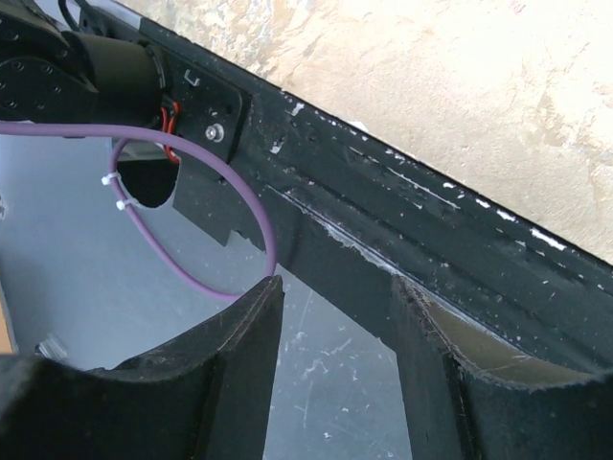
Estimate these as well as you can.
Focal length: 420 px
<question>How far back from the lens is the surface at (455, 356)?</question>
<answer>I'd say 0.075 metres.</answer>
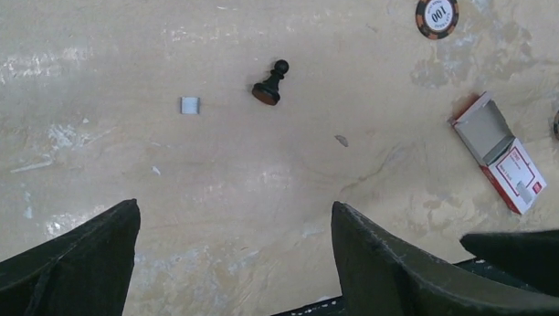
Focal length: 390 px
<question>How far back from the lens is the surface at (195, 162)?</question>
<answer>I'd say 0.287 metres.</answer>
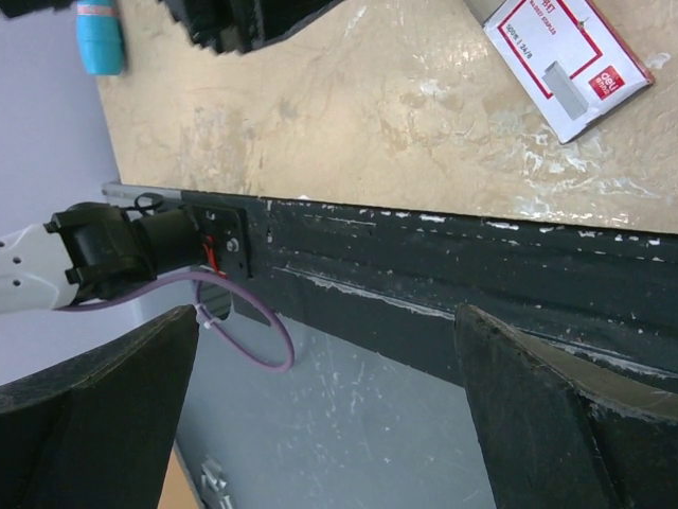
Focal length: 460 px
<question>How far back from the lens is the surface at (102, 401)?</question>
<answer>I'd say 0.088 metres.</answer>
